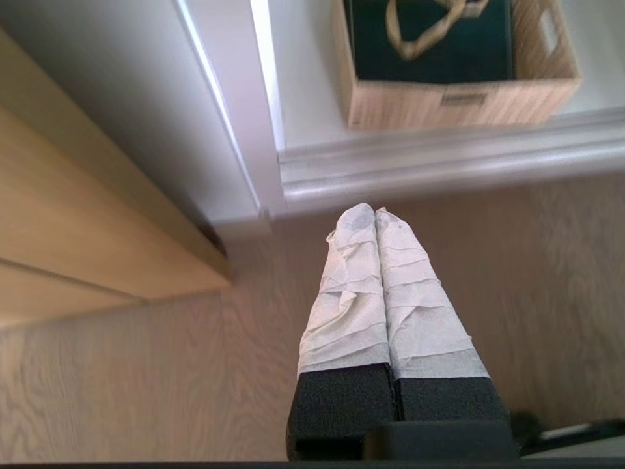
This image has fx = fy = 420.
How far does the spot at pixel (579,285) lie from the point of view of this shot (millimeters)? Return JSON. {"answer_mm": 836}
Let me know the depth of the spot at pixel (282,370). In millimeters, please. Return JSON. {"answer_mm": 790}
how far between the spot at pixel (579,285) and the spot at pixel (71,412)
In millimeters, please. Return JSON. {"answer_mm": 998}
I'd like the distance from the camera to the spot at pixel (138,426). In millimeters, please. Return JSON. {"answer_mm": 762}
From the camera, how far is the spot at pixel (71,412) (millimeters)? Return JSON. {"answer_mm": 767}
Judge whether the spot at pixel (213,441) lies more than 400 millimeters away from the camera. Return JSON. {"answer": true}
What's the length of the vector from the spot at pixel (213,441) to the spot at pixel (138,426) (millimeters)? Return JSON. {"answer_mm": 137}
